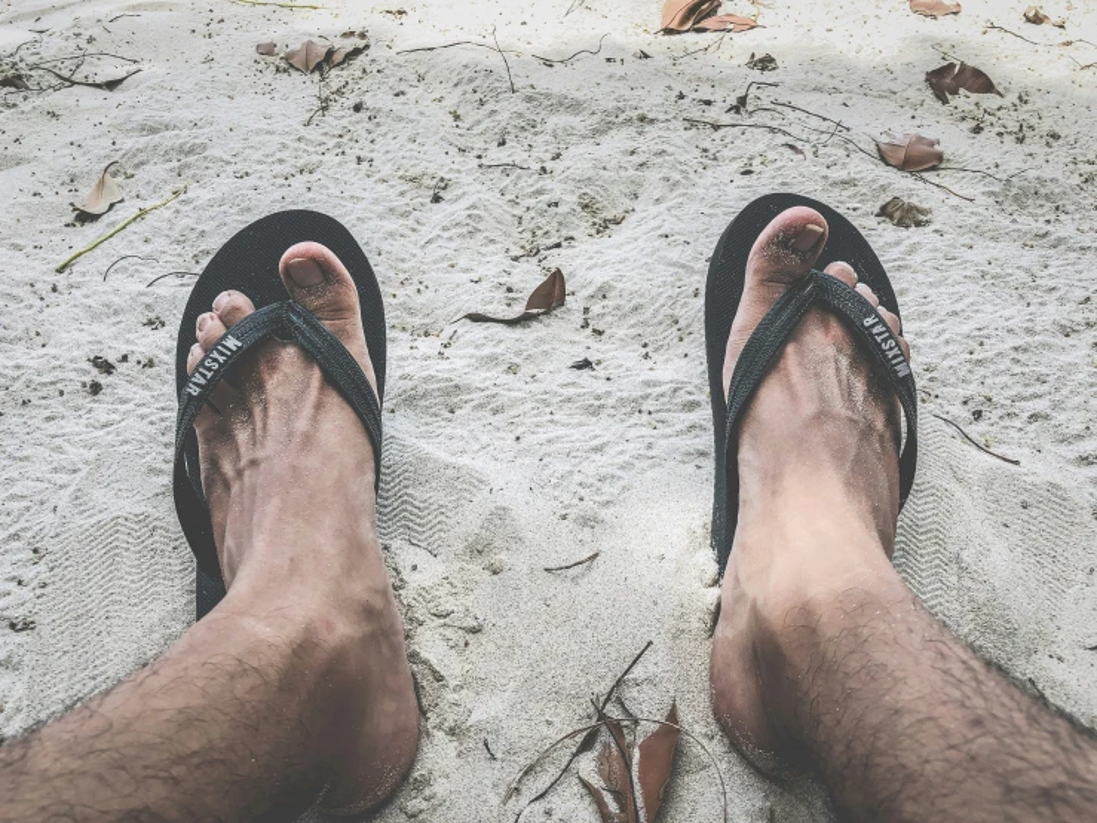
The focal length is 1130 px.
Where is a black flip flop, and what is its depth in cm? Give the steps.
Pixel: (254, 329)
Endpoints: (198, 617), (322, 216)
Apparent span = sqrt((322 - 198)^2 + (617 - 216)^2) = 420 px
Actual span ≈ 18.3 cm
Distance from the camera = focal length * actual span / apparent span = 1130 * 18.3 / 420 = 49.2 cm
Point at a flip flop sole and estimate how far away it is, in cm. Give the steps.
Pixel: (264, 290)
Endpoints: (196, 611), (309, 213)
Apparent span = sqrt((309 - 196)^2 + (611 - 213)^2) = 414 px
Actual span ≈ 19.8 cm
Distance from the camera = focal length * actual span / apparent span = 1130 * 19.8 / 414 = 54.0 cm
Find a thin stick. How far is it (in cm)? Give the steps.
Pixel: (567, 737)
Endpoints: (514, 820), (650, 641)
Apparent span = sqrt((650 - 514)^2 + (820 - 641)^2) = 225 px
Actual span ≈ 8.4 cm
Distance from the camera = focal length * actual span / apparent span = 1130 * 8.4 / 225 = 42.2 cm
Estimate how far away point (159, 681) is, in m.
0.366
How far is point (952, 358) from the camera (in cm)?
53.8
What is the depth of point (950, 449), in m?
0.506
